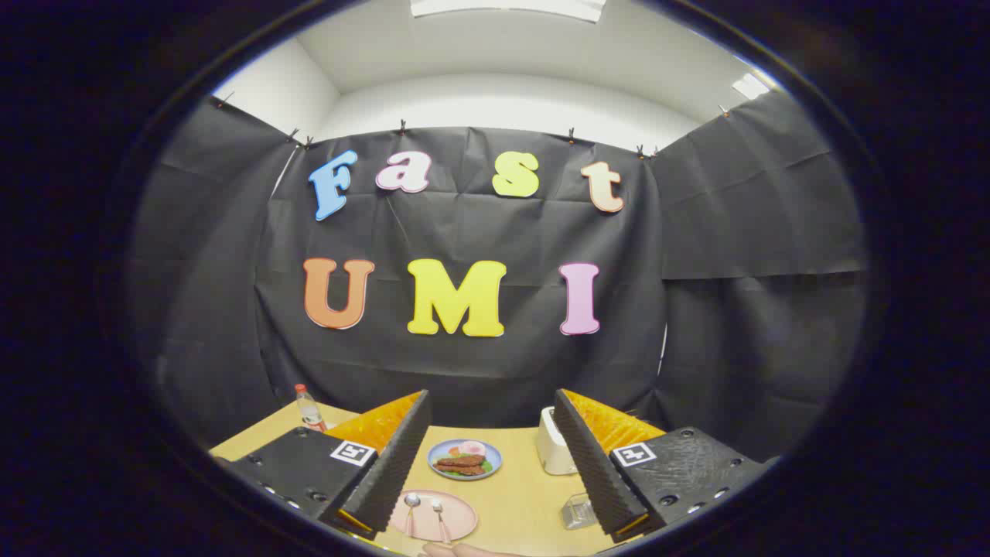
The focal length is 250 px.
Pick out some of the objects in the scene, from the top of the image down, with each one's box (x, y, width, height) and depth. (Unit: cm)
- blue letter: [309, 150, 48, 71], 81.2 cm
- yellow letter: [492, 151, 47, 46], 94.3 cm
- pink letter: [376, 151, 56, 42], 88.3 cm
- orange letter: [581, 162, 42, 50], 96.4 cm
- orange letter: [303, 258, 71, 72], 78.9 cm
- yellow letter: [408, 259, 99, 78], 87.8 cm
- pink letter: [559, 263, 41, 73], 92.0 cm
- white toaster: [536, 407, 41, 68], 45.1 cm

